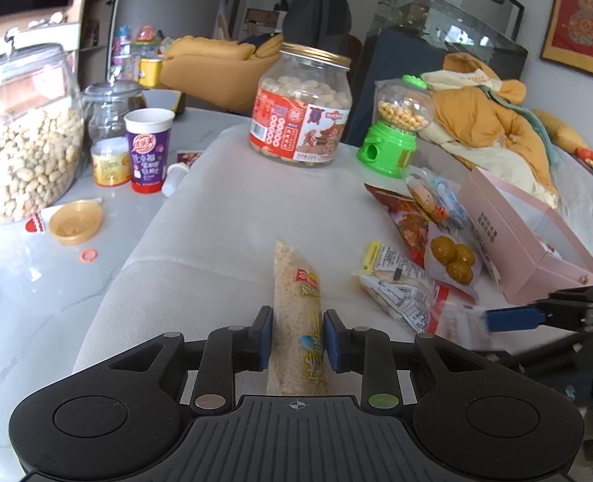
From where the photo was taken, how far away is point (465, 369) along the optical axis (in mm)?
71

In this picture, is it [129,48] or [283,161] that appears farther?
[129,48]

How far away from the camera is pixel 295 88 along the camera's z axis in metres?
0.295

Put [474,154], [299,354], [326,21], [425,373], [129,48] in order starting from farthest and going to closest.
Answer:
[129,48] → [326,21] → [474,154] → [299,354] → [425,373]

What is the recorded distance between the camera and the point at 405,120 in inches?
13.94

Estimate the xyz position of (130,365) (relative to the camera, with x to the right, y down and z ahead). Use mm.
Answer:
(-50, 37, 72)

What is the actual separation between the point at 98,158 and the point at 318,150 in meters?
0.354

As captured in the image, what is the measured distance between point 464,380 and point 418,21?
1946 mm

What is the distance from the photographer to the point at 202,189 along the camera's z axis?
10.00 inches

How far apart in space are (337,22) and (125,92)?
1194 mm

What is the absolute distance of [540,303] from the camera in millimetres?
158

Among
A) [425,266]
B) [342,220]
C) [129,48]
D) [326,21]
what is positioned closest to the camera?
[425,266]

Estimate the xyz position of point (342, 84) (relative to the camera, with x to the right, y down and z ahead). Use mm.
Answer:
(56, -189, 316)

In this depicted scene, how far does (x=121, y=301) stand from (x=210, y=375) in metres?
0.114

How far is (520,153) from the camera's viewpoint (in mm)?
786

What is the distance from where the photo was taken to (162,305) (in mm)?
154

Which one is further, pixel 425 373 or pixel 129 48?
pixel 129 48

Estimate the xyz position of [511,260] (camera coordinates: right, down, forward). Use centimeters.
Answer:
(22.4, 1.9, 24.5)

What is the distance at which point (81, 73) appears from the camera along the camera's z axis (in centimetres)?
151.2

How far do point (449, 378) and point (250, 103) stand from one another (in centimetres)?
167.4

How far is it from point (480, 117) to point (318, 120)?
3.088 feet

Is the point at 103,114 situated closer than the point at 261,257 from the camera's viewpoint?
No

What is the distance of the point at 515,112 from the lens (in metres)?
0.941
